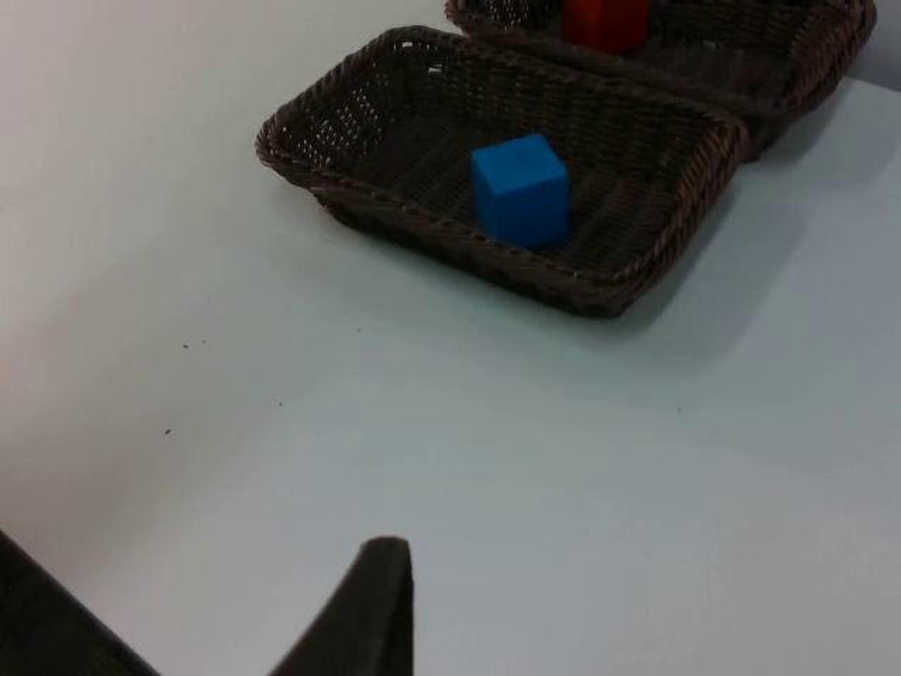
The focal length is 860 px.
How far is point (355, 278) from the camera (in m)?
0.574
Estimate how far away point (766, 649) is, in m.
0.396
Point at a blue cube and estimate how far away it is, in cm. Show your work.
Pixel: (521, 179)
Edges: (476, 205), (569, 182)
Size in the image = sqrt((569 - 476)^2 + (205 - 182)^2) = 96 px
True size ≈ 6.3 cm
Depth = focal length * true size / size in the image = 860 * 6.3 / 96 = 56.4 cm
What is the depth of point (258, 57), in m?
0.771
